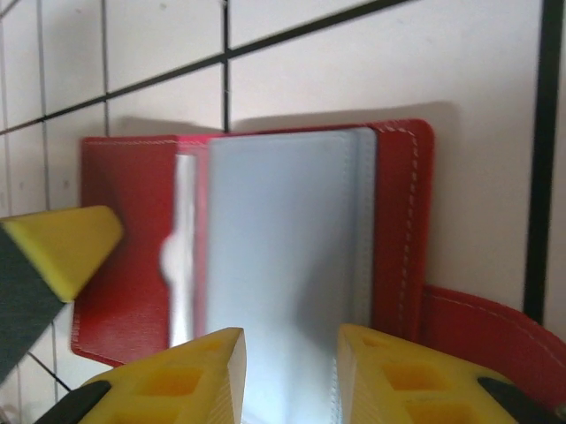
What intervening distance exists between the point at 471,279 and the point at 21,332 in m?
0.142

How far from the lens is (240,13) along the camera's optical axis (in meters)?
0.127

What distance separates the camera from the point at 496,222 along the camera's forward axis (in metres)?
0.080

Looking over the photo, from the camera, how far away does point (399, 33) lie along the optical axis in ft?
0.300

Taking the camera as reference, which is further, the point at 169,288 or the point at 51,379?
the point at 51,379

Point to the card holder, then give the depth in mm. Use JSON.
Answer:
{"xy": [402, 220], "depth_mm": 89}

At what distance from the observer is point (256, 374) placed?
4.69 inches

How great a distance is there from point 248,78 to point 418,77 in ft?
0.204

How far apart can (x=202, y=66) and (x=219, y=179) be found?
5.3cm

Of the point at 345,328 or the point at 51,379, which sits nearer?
the point at 345,328

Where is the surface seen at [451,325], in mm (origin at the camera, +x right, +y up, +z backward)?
(42, -27, -85)

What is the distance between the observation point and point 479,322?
0.082 meters

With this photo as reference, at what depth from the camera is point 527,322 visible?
76 mm

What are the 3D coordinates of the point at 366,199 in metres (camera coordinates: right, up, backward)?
(0.022, 0.004, -0.093)

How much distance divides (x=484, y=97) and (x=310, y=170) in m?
0.046

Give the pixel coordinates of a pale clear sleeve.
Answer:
(283, 265)

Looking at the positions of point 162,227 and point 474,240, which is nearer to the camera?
point 474,240

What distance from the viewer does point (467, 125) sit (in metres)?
0.083

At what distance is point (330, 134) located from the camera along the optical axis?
0.098 meters
